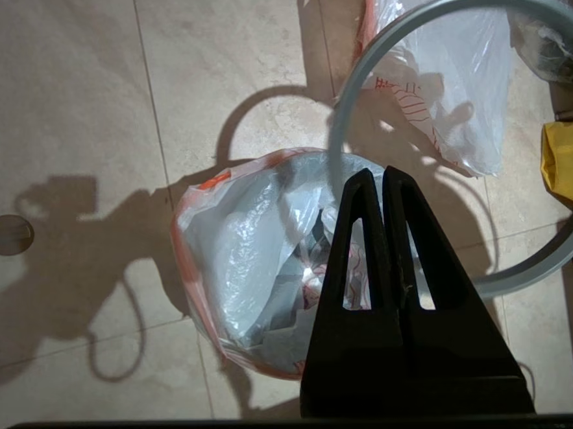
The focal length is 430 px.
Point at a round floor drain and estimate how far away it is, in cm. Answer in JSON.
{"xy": [7, 233], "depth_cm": 61.4}
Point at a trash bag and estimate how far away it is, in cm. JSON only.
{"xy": [252, 229], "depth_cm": 46.2}
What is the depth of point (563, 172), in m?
0.89
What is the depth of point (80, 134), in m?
0.65
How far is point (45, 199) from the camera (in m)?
0.63
